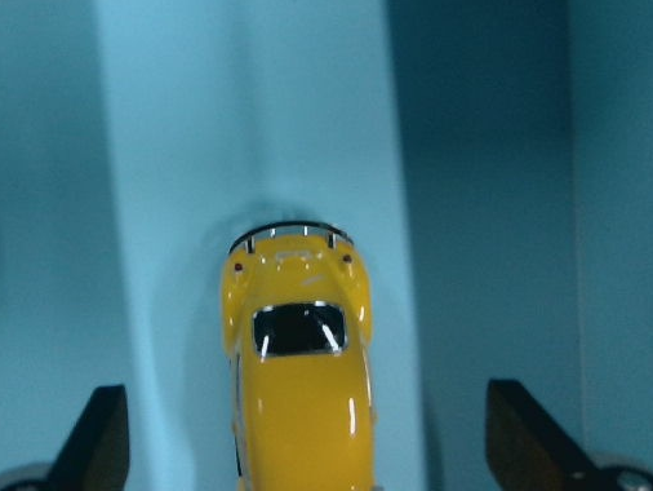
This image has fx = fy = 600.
up/down in my cam frame to face the yellow beetle car
Use a full sentence.
Answer:
The gripper, to aim squarely at the yellow beetle car, must move in the image up.
How far away along the pointing direction is the yellow beetle car from the gripper fingertips? I need it in centimetres. Use a full sentence.
Answer:
Measured along the approach axis, the fingertips are short of the yellow beetle car by 1.3 centimeters.
